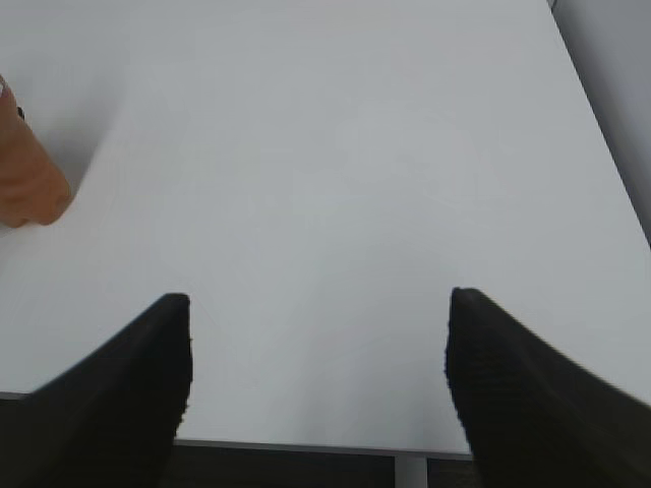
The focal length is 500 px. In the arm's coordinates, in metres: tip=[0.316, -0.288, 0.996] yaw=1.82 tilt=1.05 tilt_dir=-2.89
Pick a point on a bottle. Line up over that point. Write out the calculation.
Bottle: at (24, 184)
Spot straight below the gripper: (317, 484)
Gap right in the image ≈ -0.226 m
Gap up in the image ≈ 0.208 m
Image right, in the arm's axes = (cos(yaw), sin(yaw)) = (cos(1.82), sin(1.82)) = (-0.247, 0.969)
Image up, in the arm's axes = (-sin(yaw), cos(yaw)) = (-0.969, -0.247)
Move = gap right * image right + gap up * image up = -0.226 * (-0.247, 0.969) + 0.208 * (-0.969, -0.247) = (-0.146, -0.270) m
Goal = tip + move = (0.316, -0.288) + (-0.146, -0.270) = (0.170, -0.558) m
Length of the move = sqrt((-0.146)^2 + (-0.270)^2) = 0.307 m
Already lined up (within 0.02 m)? 0.307 >= 0.02, so no
